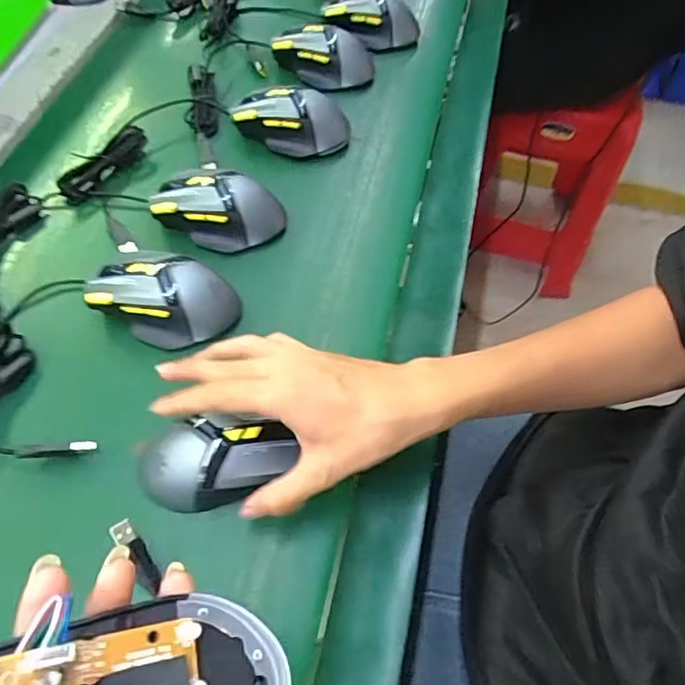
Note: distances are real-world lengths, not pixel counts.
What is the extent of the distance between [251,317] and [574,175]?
49.21 inches

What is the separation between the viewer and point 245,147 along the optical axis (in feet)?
1.806

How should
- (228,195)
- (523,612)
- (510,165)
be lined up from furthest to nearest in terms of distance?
(510,165), (228,195), (523,612)

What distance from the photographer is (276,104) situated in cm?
53.7

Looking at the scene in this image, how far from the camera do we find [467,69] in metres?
0.666

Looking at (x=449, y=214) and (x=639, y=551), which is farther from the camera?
(x=449, y=214)

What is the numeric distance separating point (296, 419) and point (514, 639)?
0.674 feet

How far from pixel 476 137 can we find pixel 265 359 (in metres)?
0.376

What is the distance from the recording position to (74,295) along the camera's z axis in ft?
1.490

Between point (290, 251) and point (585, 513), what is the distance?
314 mm

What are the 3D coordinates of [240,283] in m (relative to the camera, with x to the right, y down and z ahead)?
(-0.086, -0.050, 0.469)

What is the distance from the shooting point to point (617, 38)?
923 millimetres

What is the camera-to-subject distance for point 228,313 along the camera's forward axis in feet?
1.420

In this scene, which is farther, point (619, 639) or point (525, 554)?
point (525, 554)

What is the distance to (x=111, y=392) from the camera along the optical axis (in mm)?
435

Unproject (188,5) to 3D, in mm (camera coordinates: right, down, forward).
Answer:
(-182, -399, 657)

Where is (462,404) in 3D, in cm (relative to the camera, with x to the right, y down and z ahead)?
(7.3, 3.8, 33.7)

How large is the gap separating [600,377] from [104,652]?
326 millimetres

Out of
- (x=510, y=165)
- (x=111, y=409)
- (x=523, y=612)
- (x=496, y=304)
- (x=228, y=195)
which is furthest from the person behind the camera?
(x=510, y=165)

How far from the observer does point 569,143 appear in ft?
3.514

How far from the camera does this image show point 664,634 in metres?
0.308

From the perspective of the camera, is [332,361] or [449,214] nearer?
[332,361]

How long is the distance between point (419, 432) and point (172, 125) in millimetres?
406
